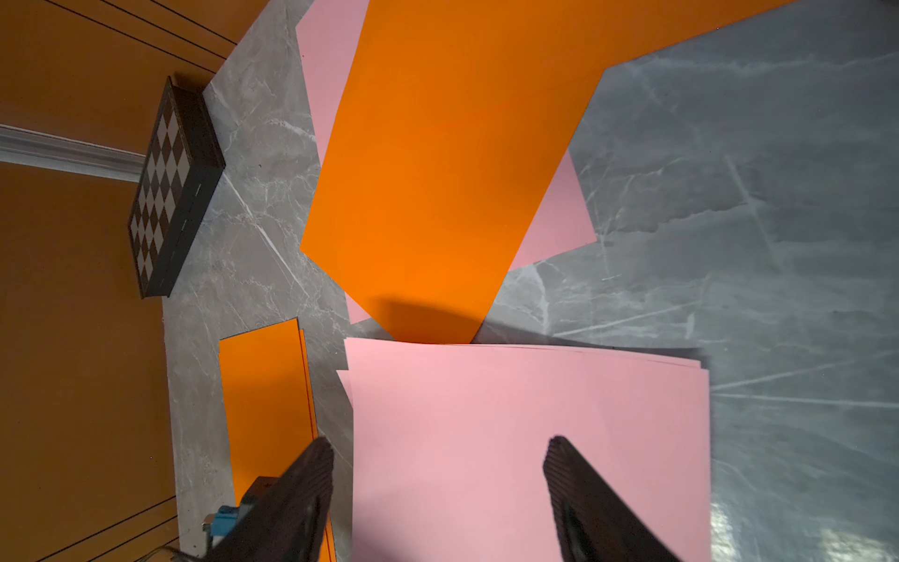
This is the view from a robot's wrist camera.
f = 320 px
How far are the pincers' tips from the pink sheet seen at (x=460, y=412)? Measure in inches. 5.1 inches
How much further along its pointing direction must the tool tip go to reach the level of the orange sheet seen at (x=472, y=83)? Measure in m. 0.181 metres
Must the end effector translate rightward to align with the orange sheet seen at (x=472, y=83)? yes
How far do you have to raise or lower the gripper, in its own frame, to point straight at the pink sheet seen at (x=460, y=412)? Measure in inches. down: 3.6 inches
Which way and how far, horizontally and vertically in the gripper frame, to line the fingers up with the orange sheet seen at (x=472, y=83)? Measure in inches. right: 0.8 inches / up: 4.0 inches
